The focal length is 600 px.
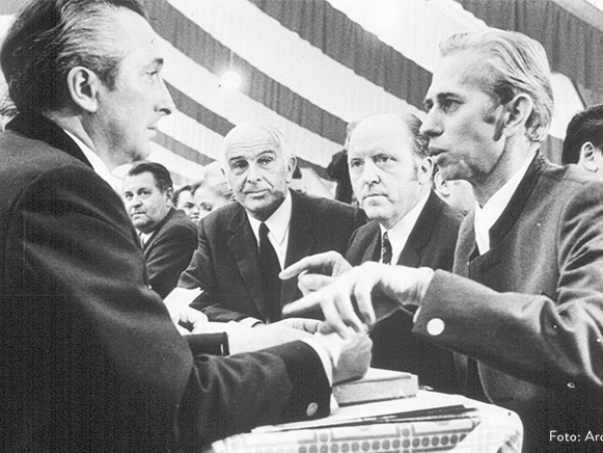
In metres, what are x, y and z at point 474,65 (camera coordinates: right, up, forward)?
(0.35, 0.32, 1.22)

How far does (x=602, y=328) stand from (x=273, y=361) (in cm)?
52

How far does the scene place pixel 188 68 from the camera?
1.50m

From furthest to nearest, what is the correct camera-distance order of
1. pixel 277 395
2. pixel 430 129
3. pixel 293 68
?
pixel 293 68
pixel 430 129
pixel 277 395

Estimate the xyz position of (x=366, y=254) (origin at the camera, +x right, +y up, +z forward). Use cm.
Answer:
(15, -6, 138)

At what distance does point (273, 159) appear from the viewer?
1457 millimetres

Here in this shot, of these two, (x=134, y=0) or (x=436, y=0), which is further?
(x=436, y=0)

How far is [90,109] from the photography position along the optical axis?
104 centimetres

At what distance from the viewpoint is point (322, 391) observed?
0.90 metres

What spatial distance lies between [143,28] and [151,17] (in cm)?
35

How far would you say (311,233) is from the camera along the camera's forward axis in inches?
56.9

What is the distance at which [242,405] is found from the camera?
0.85 m

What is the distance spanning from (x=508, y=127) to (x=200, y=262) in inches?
32.2

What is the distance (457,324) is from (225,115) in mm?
822

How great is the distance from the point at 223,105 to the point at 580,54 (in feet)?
2.86

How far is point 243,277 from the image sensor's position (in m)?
1.49

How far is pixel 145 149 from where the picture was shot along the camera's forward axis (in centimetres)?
113

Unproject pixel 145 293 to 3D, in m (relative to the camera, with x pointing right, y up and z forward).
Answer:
(-0.22, -0.09, 0.84)

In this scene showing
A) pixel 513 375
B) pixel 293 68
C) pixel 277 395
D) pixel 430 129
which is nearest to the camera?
pixel 277 395

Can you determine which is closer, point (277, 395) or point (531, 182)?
point (277, 395)

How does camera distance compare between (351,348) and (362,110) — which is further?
(362,110)

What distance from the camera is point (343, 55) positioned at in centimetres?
151

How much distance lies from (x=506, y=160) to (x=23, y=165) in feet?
2.88
